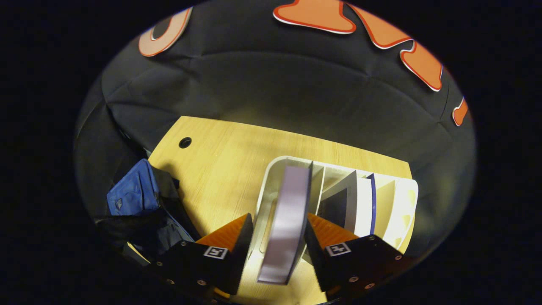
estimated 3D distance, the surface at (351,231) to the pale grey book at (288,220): 7 cm.
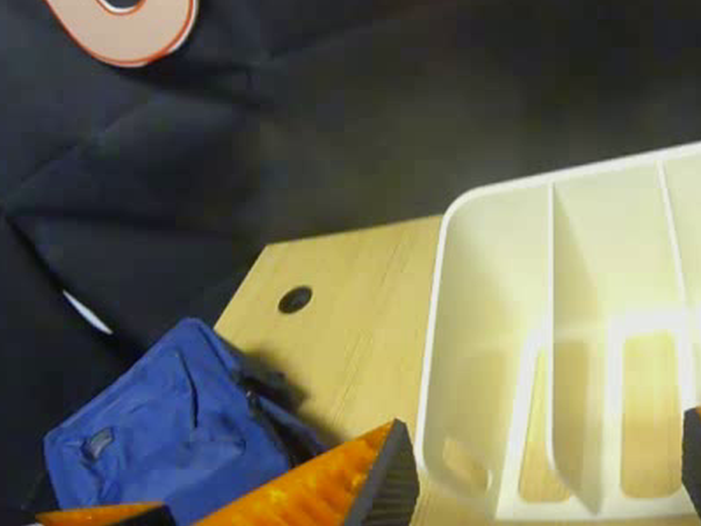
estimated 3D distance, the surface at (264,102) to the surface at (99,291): 54 cm.
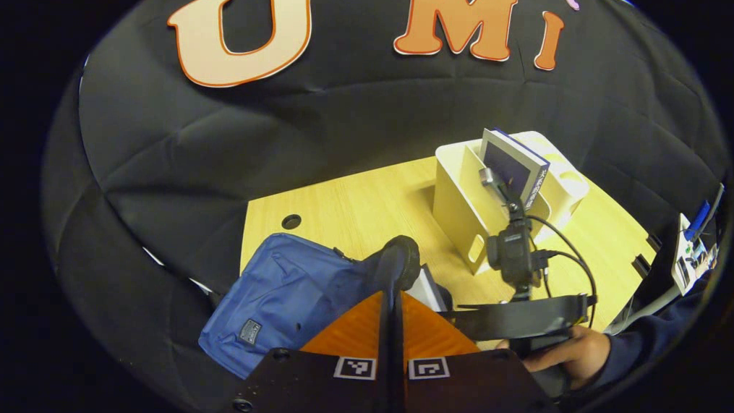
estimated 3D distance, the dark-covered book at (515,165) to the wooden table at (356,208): 41 cm.
